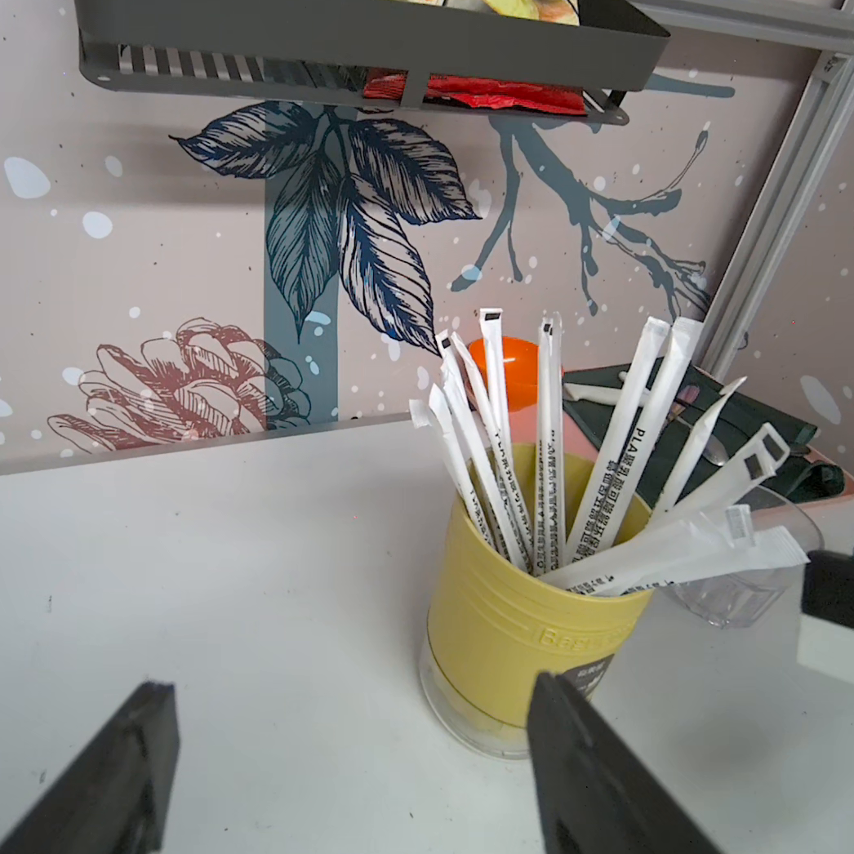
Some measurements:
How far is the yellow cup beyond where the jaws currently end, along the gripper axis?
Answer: Around 14.1 cm forward.
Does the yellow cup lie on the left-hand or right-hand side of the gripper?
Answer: Right, no doubt.
